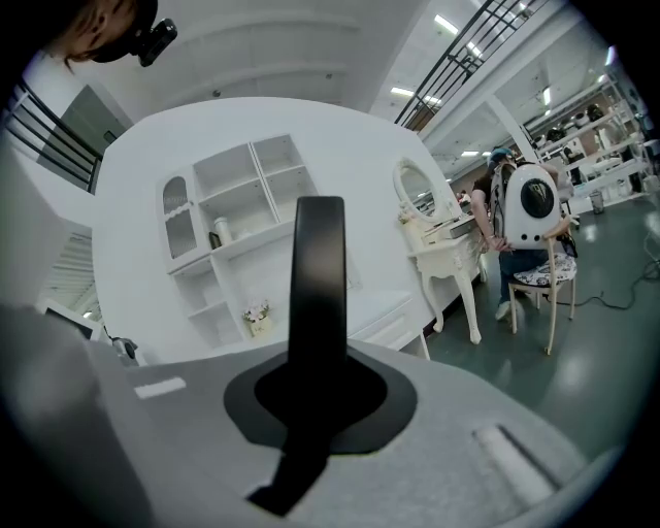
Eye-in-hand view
**Question:** Report the depth difference of the point at x=386, y=147 with respect to the point at x=255, y=163. In inches, please. Tell me briefly.
**Answer:** Something like 20.7 inches.

**Question:** What's the distance to the point at x=411, y=126 from the camera position? In inches, please. Answer in a sentence.
**Answer:** That's 107.5 inches.

**Question:** Let me check the distance from the point at x=392, y=230 to the point at x=386, y=147. In inches, please. Tell me briefly.
**Answer:** Close to 35.9 inches.

**Question:** Where along the depth axis is the point at x=385, y=225, counting from the camera? In inches, please. Answer in a sentence.
**Answer:** It's roughly 46.8 inches from the lens.

**Question:** How far does the camera sit from the point at x=345, y=180? In inches, please. Tell me briefly.
**Answer:** Somewhere near 45.6 inches.

**Question:** how far apart the point at x=255, y=163 and the point at x=385, y=225
In inches, please. Tell me briefly.
**Answer:** 40.3 inches

**Question:** please estimate depth for the point at x=384, y=157
In inches, please. Answer in a sentence.
**Answer:** I'd say 51.0 inches.

